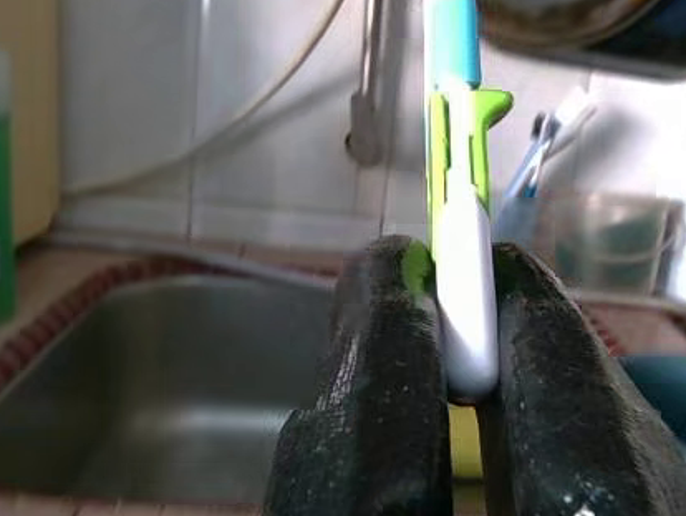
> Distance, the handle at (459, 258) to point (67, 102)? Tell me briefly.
Between the handle at (459, 258) and point (67, 102), the distance is 24.3 inches.
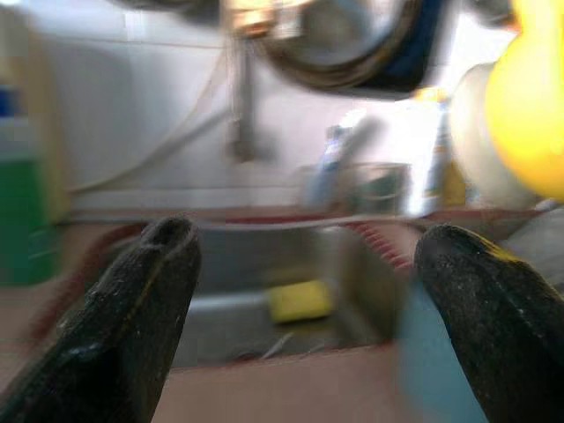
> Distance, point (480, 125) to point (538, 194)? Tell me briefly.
Between point (480, 125) and point (538, 194), the distance is 2.0 inches.
